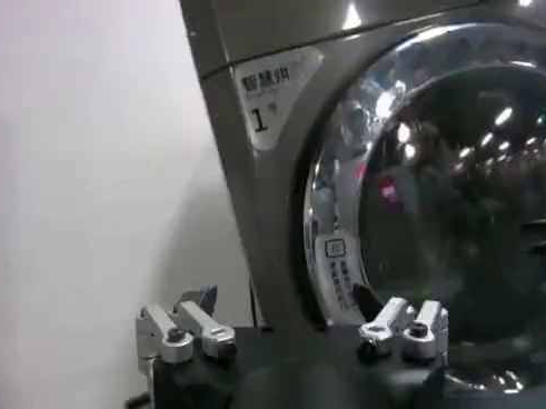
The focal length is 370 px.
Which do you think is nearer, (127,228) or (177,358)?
(177,358)

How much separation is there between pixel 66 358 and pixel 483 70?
128.1 centimetres

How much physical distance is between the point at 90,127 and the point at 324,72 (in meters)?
0.95

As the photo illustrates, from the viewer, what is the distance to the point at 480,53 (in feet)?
1.63

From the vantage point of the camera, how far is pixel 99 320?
113.3 cm

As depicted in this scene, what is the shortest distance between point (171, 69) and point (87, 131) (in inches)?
13.61

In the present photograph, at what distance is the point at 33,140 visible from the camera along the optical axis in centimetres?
115.5

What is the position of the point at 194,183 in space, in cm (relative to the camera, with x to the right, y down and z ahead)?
(-26.1, -6.8, 121.7)

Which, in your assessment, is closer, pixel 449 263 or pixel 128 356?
pixel 449 263

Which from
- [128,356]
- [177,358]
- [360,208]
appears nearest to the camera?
[177,358]

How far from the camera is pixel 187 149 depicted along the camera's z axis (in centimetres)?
122.5

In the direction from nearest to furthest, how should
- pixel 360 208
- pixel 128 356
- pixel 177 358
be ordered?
pixel 177 358 → pixel 360 208 → pixel 128 356

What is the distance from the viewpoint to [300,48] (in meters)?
0.51

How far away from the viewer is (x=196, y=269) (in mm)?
1194

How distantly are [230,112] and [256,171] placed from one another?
90 millimetres

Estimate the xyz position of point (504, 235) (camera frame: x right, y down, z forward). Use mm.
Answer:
(323, 43, 510)

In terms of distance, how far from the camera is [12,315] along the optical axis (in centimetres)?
109.7

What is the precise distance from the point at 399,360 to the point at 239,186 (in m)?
0.40

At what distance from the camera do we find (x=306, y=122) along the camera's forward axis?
0.50 metres

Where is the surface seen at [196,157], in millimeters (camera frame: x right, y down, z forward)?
(-256, -157, 1227)

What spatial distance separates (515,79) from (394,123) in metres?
0.18

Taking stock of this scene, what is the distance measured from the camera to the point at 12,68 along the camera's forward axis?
1.17 meters

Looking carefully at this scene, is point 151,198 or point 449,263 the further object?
point 151,198
